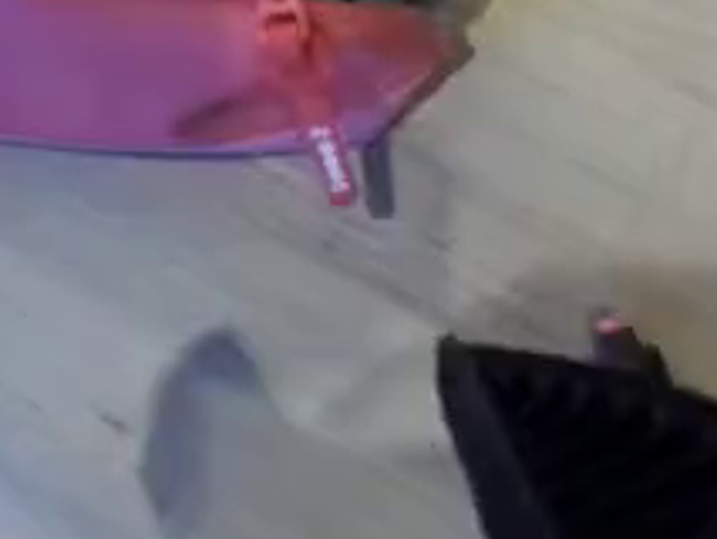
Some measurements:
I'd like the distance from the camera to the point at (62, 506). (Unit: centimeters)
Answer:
37.6 cm from the camera.
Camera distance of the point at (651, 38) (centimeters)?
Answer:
It's 36.1 cm away.
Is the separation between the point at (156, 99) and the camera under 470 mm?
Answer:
yes
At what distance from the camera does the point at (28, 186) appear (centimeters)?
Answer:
I'd estimate 37.9 cm.
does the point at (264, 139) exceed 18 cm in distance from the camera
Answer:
yes
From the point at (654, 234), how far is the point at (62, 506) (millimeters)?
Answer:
roughly 193 mm
